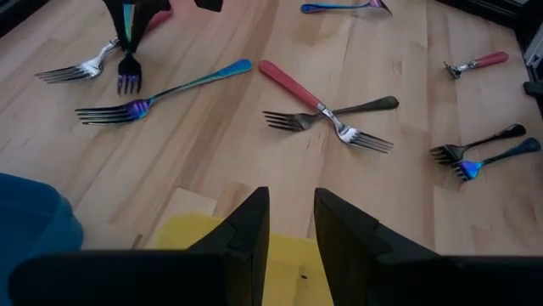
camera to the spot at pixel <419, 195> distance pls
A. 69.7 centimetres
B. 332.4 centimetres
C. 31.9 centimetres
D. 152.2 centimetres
C. 31.9 centimetres

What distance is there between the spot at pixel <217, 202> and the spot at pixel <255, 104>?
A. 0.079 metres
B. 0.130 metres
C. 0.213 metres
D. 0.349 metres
B. 0.130 metres

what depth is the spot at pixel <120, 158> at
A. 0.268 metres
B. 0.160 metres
A. 0.268 metres

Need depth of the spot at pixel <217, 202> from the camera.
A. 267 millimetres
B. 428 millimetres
A. 267 millimetres

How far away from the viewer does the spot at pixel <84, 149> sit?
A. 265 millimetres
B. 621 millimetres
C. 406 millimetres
A. 265 millimetres

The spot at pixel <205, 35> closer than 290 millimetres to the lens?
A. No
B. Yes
A. No

